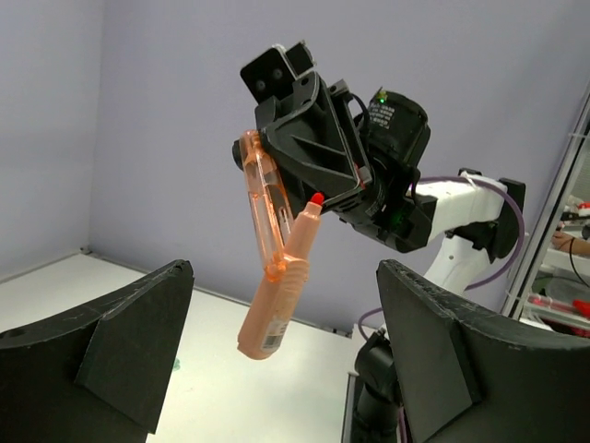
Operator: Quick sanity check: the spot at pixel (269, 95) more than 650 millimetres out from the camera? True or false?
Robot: false
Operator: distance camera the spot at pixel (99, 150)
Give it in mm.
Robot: 884 millimetres
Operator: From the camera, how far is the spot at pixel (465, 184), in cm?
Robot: 46.0 centimetres
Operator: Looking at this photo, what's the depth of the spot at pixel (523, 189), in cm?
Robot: 48.4 centimetres
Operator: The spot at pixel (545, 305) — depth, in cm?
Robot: 122.9 centimetres
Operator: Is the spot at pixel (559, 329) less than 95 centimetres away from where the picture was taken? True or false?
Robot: false
